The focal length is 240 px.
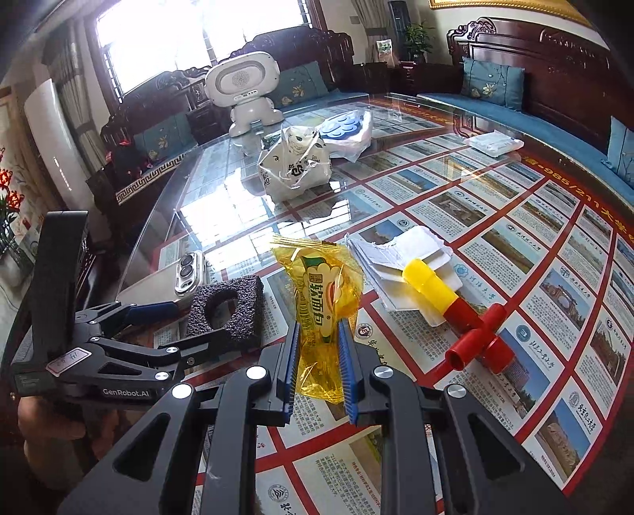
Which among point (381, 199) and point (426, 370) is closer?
point (426, 370)

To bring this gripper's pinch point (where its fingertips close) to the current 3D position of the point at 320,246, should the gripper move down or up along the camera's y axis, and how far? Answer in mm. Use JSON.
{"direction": "up", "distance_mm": 48}

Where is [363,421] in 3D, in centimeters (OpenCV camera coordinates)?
(1.5, 4.9, 6.4)

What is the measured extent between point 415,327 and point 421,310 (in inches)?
0.59

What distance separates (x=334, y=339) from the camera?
0.12 meters

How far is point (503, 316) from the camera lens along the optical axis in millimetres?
131

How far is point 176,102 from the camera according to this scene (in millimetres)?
1350

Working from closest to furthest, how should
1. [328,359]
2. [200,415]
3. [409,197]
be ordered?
[200,415] < [328,359] < [409,197]

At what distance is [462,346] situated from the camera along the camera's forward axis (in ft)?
0.42

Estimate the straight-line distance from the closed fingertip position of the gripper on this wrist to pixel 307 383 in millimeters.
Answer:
31

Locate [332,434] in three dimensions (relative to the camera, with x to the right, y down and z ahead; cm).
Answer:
(1.1, 10.7, 12.7)

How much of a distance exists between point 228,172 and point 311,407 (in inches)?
19.37

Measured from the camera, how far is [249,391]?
70 mm

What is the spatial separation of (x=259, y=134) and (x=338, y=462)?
801 millimetres

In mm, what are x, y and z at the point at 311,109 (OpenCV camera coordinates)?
(-15, -624, 828)

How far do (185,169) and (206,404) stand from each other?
29.81 inches

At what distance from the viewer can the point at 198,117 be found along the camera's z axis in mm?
1117

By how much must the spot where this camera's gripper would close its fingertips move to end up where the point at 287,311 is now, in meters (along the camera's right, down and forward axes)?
(-0.024, 0.001, 0.073)

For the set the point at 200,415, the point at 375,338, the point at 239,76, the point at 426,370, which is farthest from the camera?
the point at 239,76

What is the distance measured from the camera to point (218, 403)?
0.07 m

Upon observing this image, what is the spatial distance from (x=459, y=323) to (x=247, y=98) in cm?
86.5

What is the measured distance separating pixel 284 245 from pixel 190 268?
0.15 m

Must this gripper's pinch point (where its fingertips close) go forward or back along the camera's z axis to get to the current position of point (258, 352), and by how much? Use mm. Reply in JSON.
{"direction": "forward", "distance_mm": 51}

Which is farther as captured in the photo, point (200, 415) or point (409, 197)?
point (409, 197)

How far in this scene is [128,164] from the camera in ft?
3.86

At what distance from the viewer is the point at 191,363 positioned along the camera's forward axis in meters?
0.12
